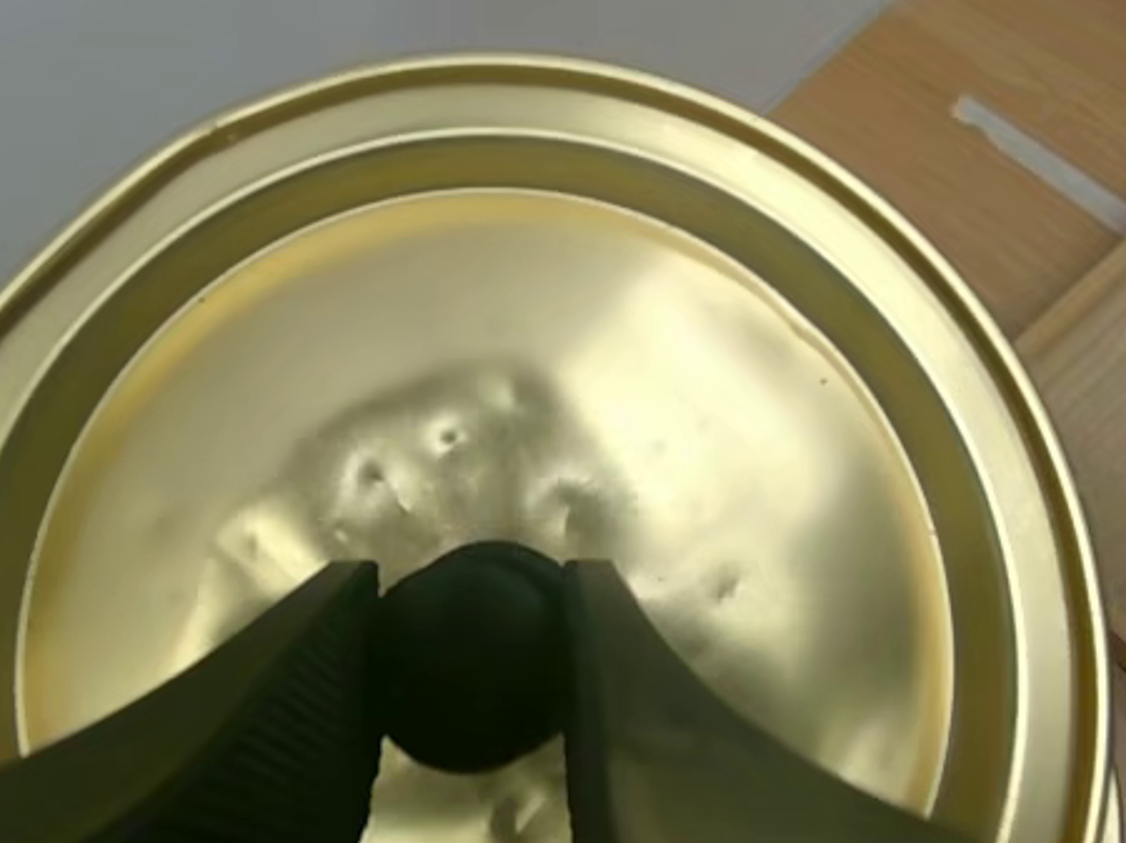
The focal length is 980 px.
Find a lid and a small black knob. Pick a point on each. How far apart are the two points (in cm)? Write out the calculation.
Lid: at (416, 308), depth ≈ 15.0 cm
Small black knob: at (466, 671), depth ≈ 11.6 cm
Gap in the image plane ≈ 4.6 cm
Depth gap = 15.0 − 11.6 = 3.4 cm
Distance = √(gap in the image plane² + depth gap²) = √(4.6² + 3.4²) = 5.7 cm
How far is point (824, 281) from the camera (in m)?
0.14
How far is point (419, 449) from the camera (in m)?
0.15
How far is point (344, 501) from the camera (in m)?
0.14
